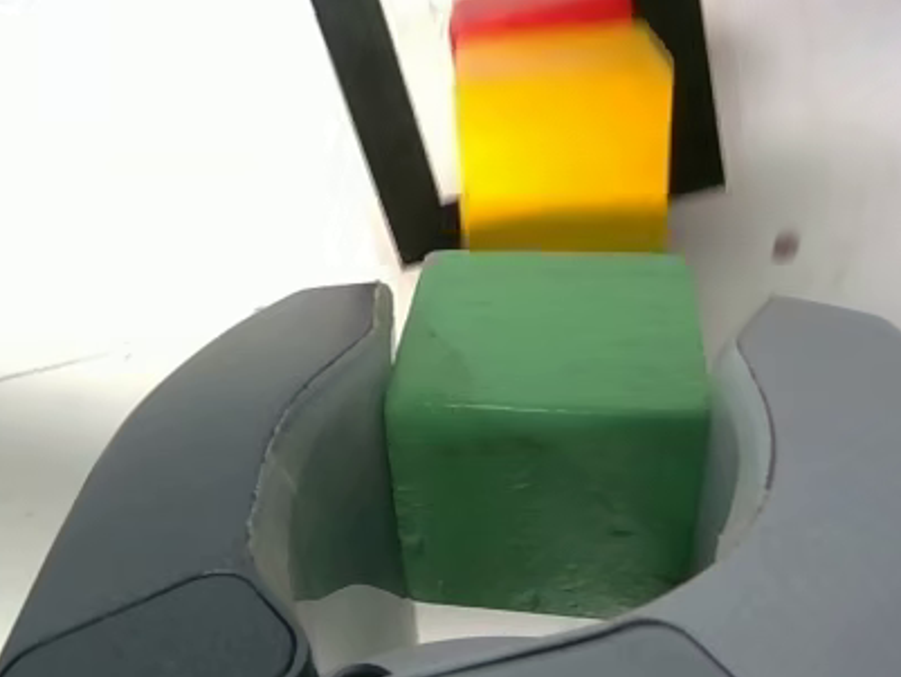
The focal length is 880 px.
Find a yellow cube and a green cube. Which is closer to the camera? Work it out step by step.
Yellow cube: at (565, 109), depth: about 16.4 cm
Green cube: at (585, 513), depth: about 11.0 cm
Comparison: 11.0 < 16.4
Answer: green cube
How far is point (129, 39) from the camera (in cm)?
24.5
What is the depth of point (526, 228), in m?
0.18
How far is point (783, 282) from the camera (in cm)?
26.4
